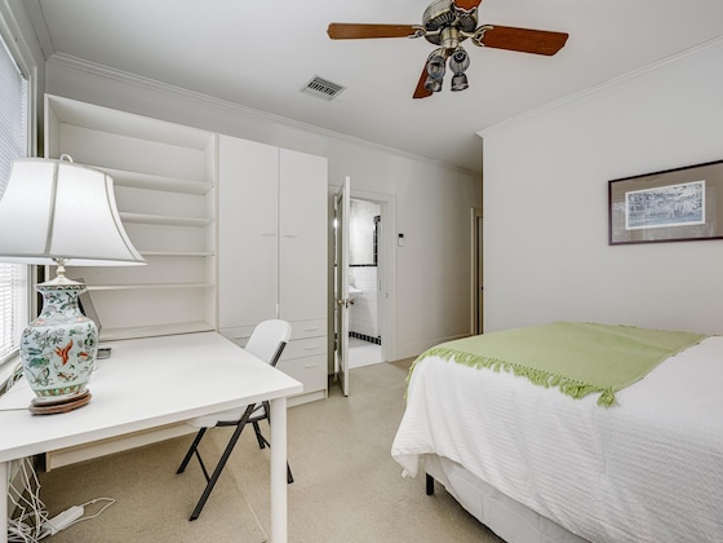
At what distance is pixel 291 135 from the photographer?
343 cm

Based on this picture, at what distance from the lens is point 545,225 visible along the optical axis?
3050 millimetres

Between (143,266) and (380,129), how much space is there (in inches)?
102

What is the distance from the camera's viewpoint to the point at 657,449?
34.0 inches

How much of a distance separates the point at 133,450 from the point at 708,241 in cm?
412

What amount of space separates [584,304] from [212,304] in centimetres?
308

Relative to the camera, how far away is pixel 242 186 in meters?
2.66

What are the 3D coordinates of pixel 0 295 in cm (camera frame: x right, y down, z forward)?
(-165, 11, 160)

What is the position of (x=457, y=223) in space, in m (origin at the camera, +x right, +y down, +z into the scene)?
(1.47, -0.73, 4.93)

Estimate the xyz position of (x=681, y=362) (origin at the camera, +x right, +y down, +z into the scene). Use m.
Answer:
(1.34, 0.38, 1.31)

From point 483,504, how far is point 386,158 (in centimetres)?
369

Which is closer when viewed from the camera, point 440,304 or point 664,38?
point 664,38

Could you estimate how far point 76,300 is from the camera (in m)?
1.15

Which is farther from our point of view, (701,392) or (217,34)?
(217,34)

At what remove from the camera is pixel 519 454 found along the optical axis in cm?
116

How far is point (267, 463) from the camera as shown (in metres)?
2.06

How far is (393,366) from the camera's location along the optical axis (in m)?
4.02

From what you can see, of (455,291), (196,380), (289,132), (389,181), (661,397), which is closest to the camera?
(661,397)

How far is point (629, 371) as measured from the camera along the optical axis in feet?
3.99

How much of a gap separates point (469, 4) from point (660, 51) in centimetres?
189

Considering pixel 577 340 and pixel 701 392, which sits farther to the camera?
pixel 577 340

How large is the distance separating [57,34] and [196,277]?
179cm

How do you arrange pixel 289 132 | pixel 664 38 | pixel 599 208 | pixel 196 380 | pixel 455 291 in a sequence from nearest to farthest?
pixel 196 380 → pixel 664 38 → pixel 599 208 → pixel 289 132 → pixel 455 291
